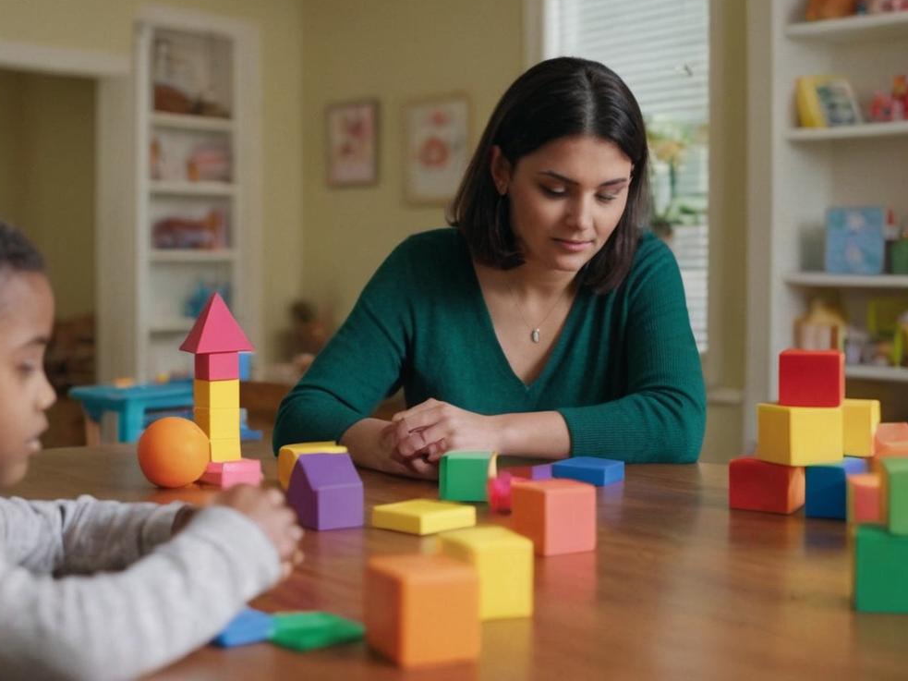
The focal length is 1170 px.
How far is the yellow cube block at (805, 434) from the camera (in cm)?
134.4
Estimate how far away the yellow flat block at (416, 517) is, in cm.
122.9
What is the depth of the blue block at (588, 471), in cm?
153.4
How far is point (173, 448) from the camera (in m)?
1.517
